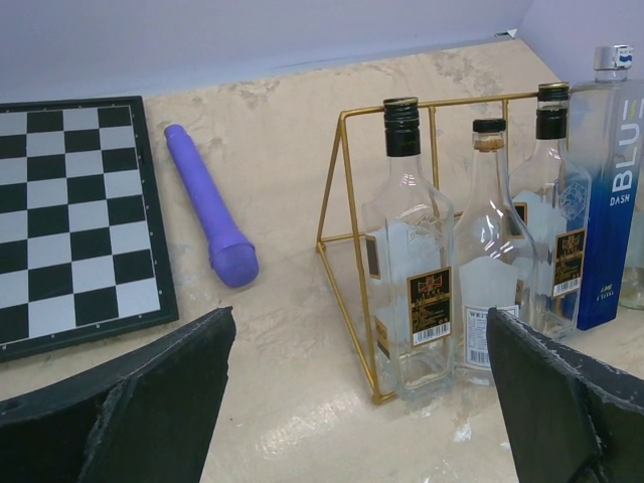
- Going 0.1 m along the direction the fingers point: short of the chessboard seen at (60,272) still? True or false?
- true
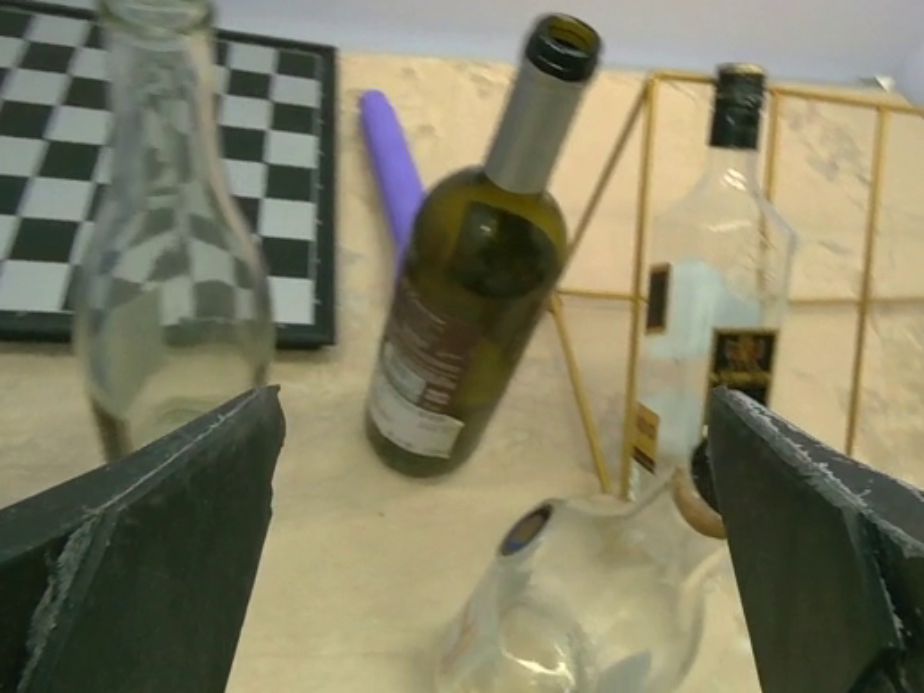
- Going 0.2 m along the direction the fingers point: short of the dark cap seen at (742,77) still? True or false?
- true
